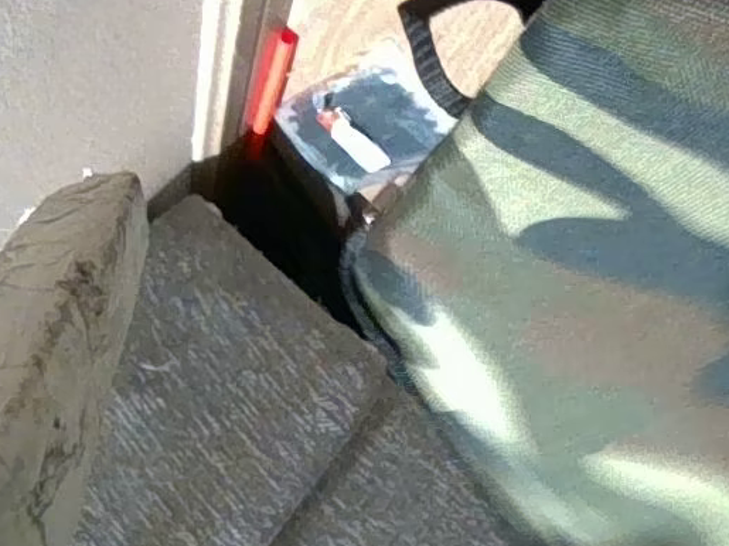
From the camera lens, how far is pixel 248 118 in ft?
2.583

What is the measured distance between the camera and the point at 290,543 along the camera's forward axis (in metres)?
0.744

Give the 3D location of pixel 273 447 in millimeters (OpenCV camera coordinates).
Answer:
(-70, 138, 730)

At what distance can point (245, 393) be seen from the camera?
736 millimetres

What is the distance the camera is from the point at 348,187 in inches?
31.36

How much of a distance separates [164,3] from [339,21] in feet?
0.483

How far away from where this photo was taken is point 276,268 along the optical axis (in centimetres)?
81.5

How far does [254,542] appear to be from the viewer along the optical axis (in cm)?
70.8

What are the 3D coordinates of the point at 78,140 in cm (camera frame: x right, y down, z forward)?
(-16.5, -7.7, 54.4)

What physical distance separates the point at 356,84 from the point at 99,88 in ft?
0.628

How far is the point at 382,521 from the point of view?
0.762 metres

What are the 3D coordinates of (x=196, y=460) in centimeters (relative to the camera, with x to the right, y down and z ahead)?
(-12.8, 14.4, 71.5)

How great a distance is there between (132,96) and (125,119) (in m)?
0.025

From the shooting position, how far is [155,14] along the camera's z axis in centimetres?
50.0

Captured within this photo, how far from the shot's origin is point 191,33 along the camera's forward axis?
1.853 ft
